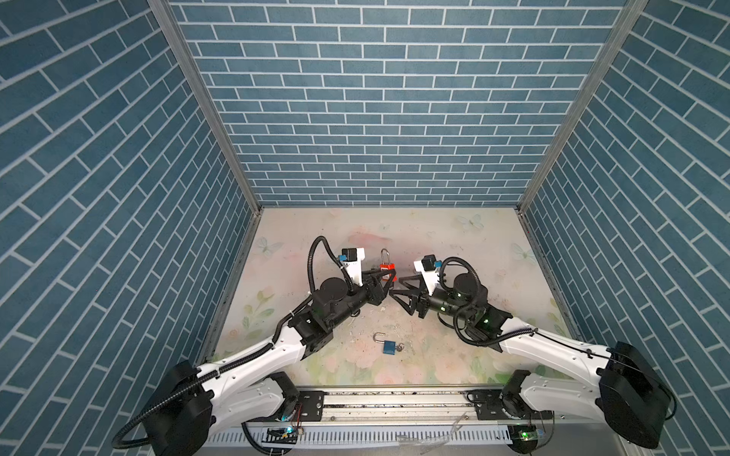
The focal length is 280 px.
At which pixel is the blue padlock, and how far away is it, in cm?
(389, 347), 84.2 cm
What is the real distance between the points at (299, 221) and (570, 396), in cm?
103.2
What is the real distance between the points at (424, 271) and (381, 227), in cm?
52.1
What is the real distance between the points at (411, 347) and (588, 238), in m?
0.654
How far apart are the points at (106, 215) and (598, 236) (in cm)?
125.2
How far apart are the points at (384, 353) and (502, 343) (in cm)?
38.1
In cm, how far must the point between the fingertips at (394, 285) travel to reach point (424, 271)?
11.2
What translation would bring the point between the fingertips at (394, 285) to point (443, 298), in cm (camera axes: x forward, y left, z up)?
-7.1, -11.5, -1.6
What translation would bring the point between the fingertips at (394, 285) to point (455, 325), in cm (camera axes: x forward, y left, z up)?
-10.4, -13.3, -7.1
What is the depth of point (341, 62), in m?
0.823
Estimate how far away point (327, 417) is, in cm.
74.1
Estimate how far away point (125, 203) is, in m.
0.614
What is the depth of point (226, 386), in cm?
43.8
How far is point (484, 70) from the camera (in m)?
0.840
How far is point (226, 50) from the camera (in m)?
0.798
